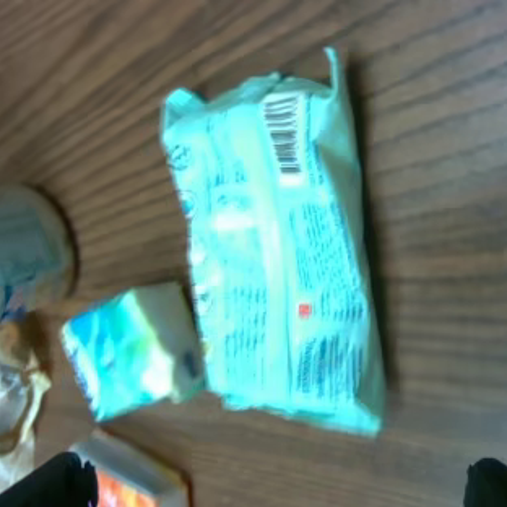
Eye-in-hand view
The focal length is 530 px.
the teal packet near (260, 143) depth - 6.6 inches
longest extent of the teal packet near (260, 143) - 4.8 inches
